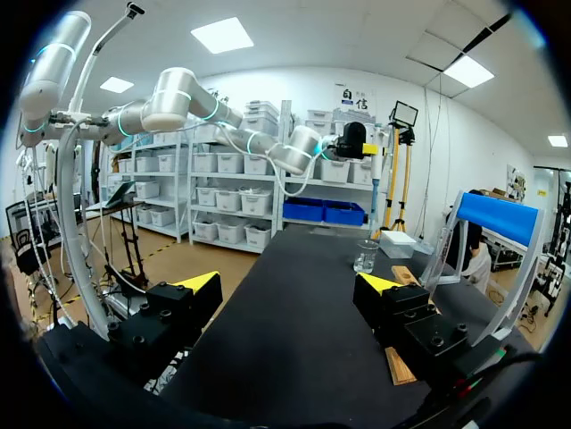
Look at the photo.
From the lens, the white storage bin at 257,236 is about 213.0 cm away.
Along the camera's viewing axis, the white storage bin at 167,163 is 213.6 cm out.
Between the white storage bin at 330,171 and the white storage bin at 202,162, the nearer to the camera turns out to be the white storage bin at 330,171.
